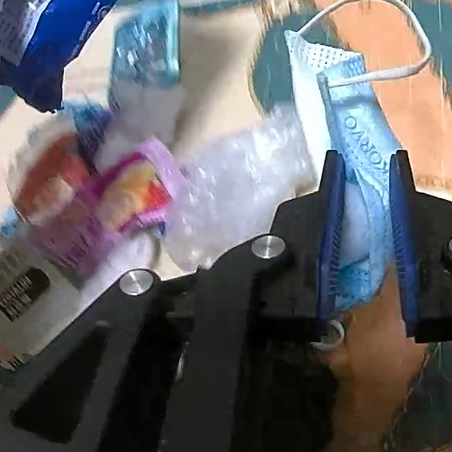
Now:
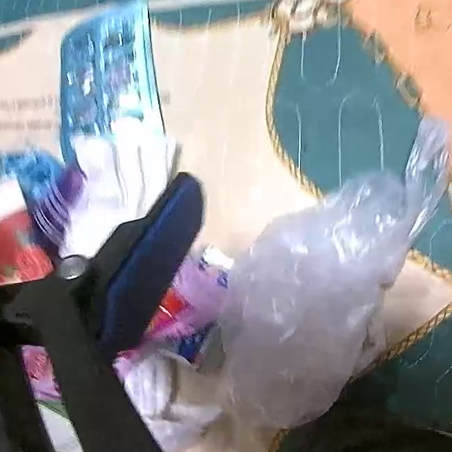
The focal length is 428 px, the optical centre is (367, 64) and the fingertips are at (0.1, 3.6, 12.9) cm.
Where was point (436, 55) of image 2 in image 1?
[372, 32]
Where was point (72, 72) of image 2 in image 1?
[121, 48]
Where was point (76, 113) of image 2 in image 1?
[121, 75]
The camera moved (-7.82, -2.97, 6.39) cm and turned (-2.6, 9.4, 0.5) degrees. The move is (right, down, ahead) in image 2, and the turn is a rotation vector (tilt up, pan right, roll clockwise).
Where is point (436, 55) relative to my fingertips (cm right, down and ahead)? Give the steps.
In image 1: (372, 32)
Lens distortion: small
Without the rotation = (372, 32) rotated by (2.6, -9.4, -0.5) degrees = (301, 12)
Parallax in x = 301 - 436 = -135 px
Pixels from centre = 301 - 367 = -66 px
Depth = (focal length * move right - pixels from centre * move ahead) / parallax = (428 * (-7.82) - (-66) * 6.39) / (-135) = (-3346.96 - (-421.74)) / (-135) = -2925.22 / (-135) = 21.7 cm
Right of the camera = (x - centre x) * depth / focal length = (436 - 367) * 21.7 / 428 = 3.5 cm
Down from the camera = (y - centre y) * depth / focal length = (55 - 64) * 21.7 / 428 = -0.5 cm
Offset = (right, down, depth) - fingertips = (3.5, -0.5, 21.7) - (0.1, 3.6, 12.9) = (3.4, -4.1, 8.8) cm
Between the fingers? no
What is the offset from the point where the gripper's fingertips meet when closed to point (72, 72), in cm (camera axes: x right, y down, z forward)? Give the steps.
In image 1: (121, 48)
Lens distortion: too large to triangulate
Depth by eye ≈ 22.0 cm
Right of the camera ≈ -18.4 cm
Down from the camera ≈ 0.5 cm
Offset = (right, down, depth) - fingertips = (-18.4, 0.5, 22.0) - (0.1, 3.6, 12.9) = (-18.5, -3.1, 9.1) cm
Between the fingers? no
